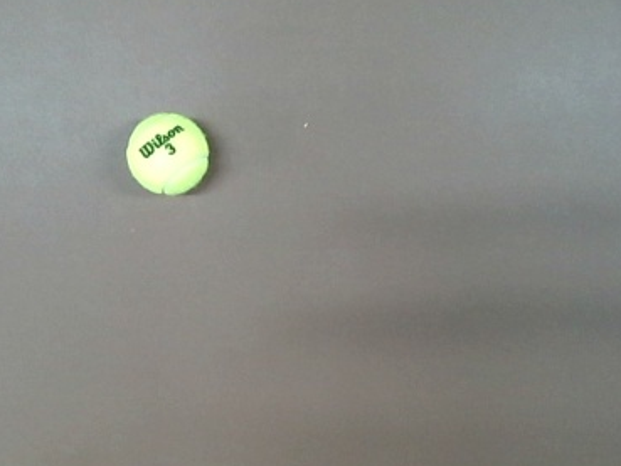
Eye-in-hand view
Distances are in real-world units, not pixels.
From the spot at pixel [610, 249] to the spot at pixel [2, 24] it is 58.8 cm.
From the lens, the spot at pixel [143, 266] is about 59.6 cm away.
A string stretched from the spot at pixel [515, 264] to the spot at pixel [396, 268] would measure 11.2 cm.
